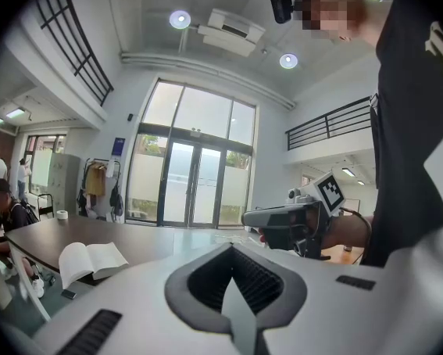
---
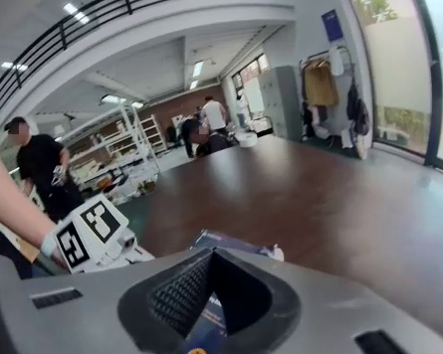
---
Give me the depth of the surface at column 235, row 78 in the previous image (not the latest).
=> 330 cm
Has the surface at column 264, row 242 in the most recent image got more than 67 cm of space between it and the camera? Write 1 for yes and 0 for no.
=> 0
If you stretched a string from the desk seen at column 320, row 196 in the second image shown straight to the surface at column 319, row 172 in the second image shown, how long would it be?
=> 14 cm
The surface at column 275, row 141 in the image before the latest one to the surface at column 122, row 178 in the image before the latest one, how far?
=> 477 cm
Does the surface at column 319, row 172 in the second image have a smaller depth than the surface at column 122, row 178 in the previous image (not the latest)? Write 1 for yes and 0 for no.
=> 1
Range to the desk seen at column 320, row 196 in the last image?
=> 38 cm
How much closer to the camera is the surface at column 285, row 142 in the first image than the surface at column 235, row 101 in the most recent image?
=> 142 cm
